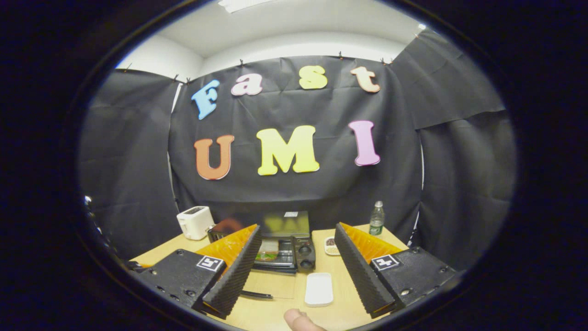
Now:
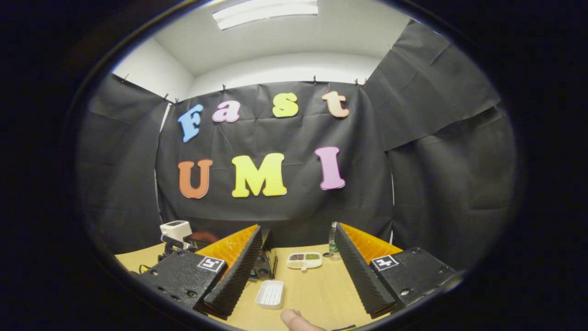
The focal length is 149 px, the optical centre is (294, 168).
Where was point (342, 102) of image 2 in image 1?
[371, 77]
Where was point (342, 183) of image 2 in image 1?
[376, 159]
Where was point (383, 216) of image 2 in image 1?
[413, 196]
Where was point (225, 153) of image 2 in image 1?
[249, 127]
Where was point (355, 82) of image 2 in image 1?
[381, 60]
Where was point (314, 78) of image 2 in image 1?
[340, 53]
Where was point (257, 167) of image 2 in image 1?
[286, 141]
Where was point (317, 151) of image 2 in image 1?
[351, 125]
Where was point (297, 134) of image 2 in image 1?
[328, 106]
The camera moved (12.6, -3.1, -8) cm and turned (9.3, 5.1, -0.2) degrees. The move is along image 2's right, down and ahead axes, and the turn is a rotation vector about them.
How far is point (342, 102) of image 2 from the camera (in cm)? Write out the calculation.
Match in image 1: (371, 77)
Lens distortion: too large to triangulate
Estimated depth ~ 112.0 cm
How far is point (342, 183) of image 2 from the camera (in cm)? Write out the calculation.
Match in image 1: (376, 159)
Lens distortion: too large to triangulate
Estimated depth ~ 99.5 cm
